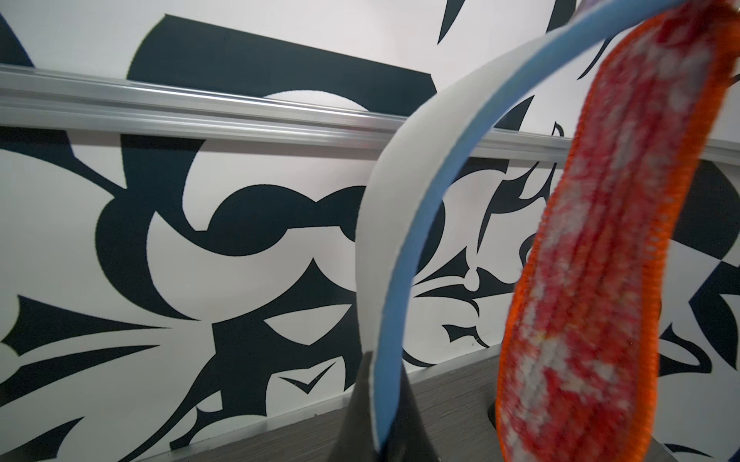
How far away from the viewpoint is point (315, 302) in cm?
35.2

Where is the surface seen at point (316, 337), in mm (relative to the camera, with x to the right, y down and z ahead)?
(-88, 156, 375)

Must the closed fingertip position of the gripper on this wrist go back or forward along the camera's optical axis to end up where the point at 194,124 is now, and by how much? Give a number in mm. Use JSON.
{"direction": "forward", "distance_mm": 101}

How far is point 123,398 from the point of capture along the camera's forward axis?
0.970 ft

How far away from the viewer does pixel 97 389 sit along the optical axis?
0.281 m

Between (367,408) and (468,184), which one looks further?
(468,184)

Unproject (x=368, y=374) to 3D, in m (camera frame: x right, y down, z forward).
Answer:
(-0.002, 0.036, 0.066)

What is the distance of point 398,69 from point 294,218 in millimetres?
184

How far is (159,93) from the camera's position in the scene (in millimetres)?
183

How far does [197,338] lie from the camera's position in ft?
0.998

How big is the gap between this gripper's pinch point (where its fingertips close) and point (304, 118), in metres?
0.201

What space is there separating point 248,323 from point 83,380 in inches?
6.32

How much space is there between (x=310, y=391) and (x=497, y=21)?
1.737 feet

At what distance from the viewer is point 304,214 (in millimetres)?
294

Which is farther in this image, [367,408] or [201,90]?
[201,90]

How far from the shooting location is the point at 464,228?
15.99 inches

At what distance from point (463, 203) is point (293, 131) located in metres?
0.258

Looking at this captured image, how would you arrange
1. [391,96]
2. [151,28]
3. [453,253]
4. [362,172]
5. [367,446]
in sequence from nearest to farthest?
[367,446], [151,28], [391,96], [362,172], [453,253]

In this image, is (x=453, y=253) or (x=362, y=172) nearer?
(x=362, y=172)

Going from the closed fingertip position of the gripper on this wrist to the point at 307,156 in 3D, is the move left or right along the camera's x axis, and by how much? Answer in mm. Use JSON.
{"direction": "left", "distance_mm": 72}

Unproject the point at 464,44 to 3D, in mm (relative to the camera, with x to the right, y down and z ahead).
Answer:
(93, -178, 276)

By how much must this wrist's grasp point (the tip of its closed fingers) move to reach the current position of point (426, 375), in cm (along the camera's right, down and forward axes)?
(9.5, 22.4, 40.0)

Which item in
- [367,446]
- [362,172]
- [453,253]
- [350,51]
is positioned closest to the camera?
[367,446]

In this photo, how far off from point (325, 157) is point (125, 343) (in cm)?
28.3

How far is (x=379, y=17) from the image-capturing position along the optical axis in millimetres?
236

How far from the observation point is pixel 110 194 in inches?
8.62
